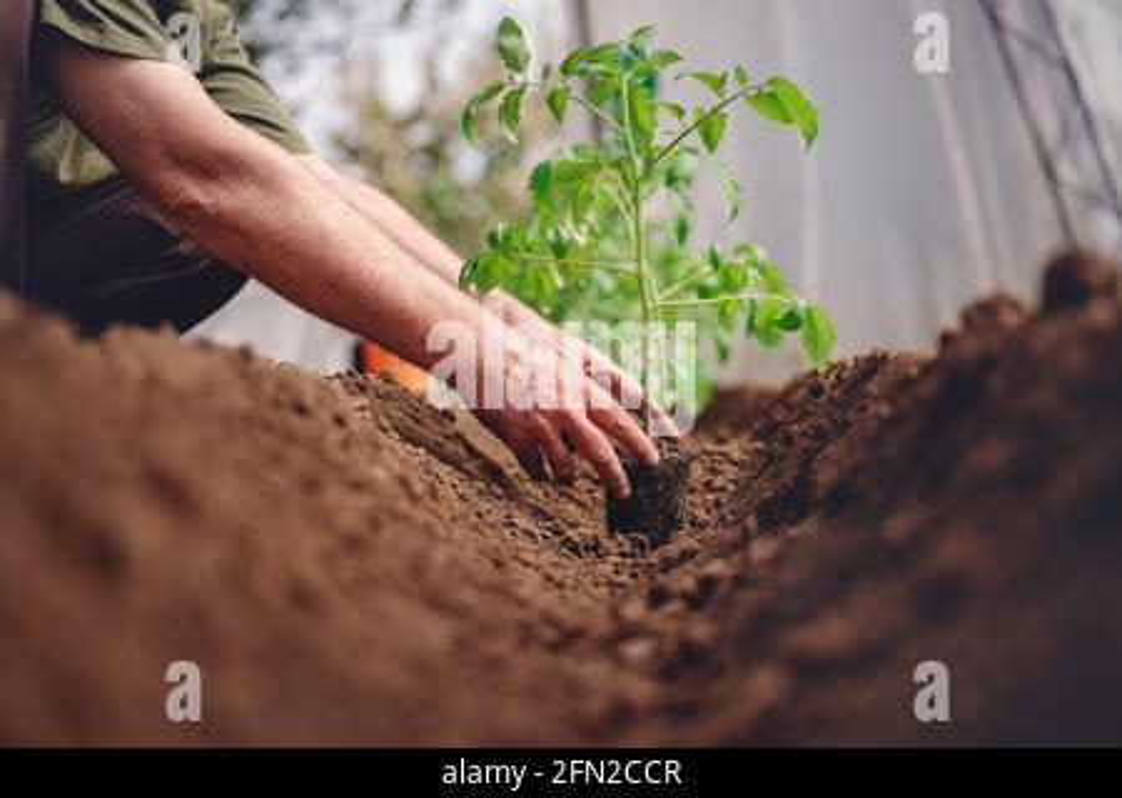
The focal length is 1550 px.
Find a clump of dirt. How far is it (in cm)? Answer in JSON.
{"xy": [654, 495], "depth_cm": 104.8}
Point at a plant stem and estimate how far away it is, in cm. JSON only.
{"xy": [639, 253], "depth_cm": 104.7}
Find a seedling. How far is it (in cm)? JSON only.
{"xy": [622, 188], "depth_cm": 110.7}
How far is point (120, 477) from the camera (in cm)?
65.9
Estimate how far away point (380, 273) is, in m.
0.992
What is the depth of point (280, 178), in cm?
98.0
